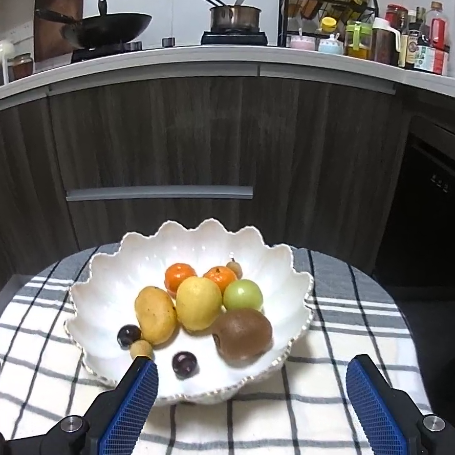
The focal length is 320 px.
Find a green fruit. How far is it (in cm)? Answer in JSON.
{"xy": [242, 295], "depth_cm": 36.4}
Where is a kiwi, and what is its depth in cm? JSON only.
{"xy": [242, 334], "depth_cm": 31.6}
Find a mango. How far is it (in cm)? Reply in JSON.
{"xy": [155, 315], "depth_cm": 34.5}
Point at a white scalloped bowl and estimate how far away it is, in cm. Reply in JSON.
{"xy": [191, 240], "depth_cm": 44.9}
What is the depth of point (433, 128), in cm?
57.0
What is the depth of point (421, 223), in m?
0.664
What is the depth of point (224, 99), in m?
0.691
